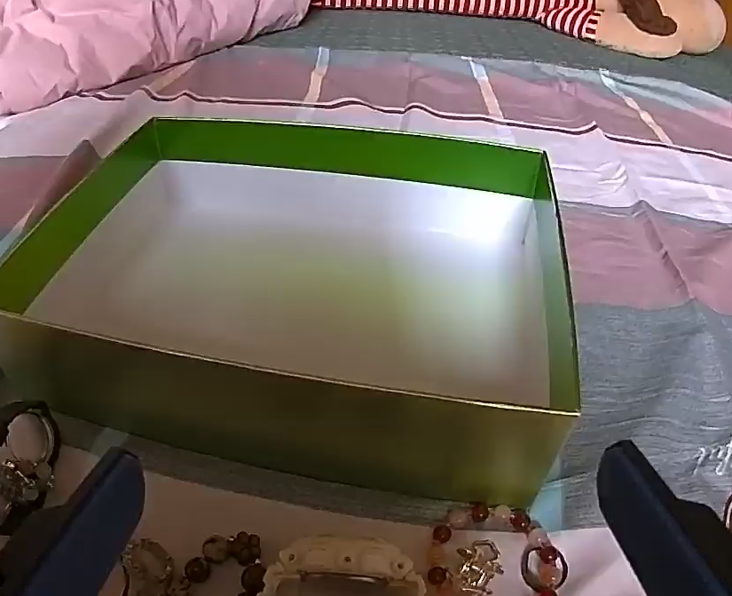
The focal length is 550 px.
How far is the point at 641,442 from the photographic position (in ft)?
0.795

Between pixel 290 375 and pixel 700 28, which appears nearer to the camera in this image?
pixel 290 375

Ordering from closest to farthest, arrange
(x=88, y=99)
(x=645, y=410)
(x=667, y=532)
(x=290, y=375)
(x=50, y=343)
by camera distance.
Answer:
(x=667, y=532) < (x=290, y=375) < (x=50, y=343) < (x=645, y=410) < (x=88, y=99)

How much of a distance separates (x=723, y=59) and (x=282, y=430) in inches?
46.69

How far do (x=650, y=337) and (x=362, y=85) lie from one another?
17.02 inches

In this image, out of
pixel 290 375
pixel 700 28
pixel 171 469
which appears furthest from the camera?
pixel 700 28

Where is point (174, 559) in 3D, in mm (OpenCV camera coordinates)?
(-81, 110, 202)

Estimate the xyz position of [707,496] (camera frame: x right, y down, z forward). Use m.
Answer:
(0.168, 0.098, 0.219)

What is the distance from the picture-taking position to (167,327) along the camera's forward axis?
0.998 ft

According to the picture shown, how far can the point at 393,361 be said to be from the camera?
0.942 feet

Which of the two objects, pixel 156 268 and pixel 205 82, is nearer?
pixel 156 268

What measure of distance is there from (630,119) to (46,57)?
719mm

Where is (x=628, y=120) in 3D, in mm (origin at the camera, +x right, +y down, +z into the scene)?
(307, -207, 564)

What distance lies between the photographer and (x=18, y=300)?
0.821ft

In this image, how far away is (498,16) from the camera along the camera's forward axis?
0.913 meters

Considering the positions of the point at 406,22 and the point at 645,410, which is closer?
the point at 645,410

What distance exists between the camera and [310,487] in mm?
232

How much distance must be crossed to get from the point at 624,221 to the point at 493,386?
210 millimetres

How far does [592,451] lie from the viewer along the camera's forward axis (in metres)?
0.243

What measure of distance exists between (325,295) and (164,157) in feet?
0.550

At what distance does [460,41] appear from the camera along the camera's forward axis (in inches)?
30.64

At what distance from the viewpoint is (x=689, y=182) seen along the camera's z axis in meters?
0.456

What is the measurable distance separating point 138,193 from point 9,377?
0.163 m
